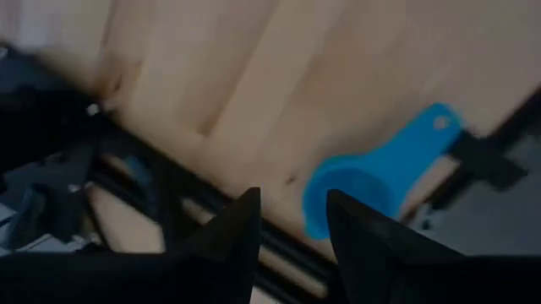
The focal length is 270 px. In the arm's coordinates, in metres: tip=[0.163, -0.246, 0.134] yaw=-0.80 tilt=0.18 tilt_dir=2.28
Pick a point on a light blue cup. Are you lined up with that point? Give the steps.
Light blue cup: pixel (364, 185)
Where the gripper would land: (313, 122)
Offset right in the image ≈ 0.044 m
Offset up in the image ≈ -0.042 m
Image right, in the arm's axes = (cos(yaw), sin(yaw)) = (cos(-0.80), sin(-0.80)) = (0.697, -0.717)
Image up, in the arm's axes = (-sin(yaw), cos(yaw)) = (0.717, 0.697)
Move = offset right × image right + offset up × image up = 0.044 × (0.697, -0.717) + (-0.042) × (0.717, 0.697) = (0.001, -0.061) m
New position = tip + move = (0.163, -0.246) + (0.001, -0.061) = (0.164, -0.307) m
Length of the move = √(0.001² + (-0.061)²) = 0.061 m
Lined up (within 0.02 m)? 0.061 ≥ 0.02, so no
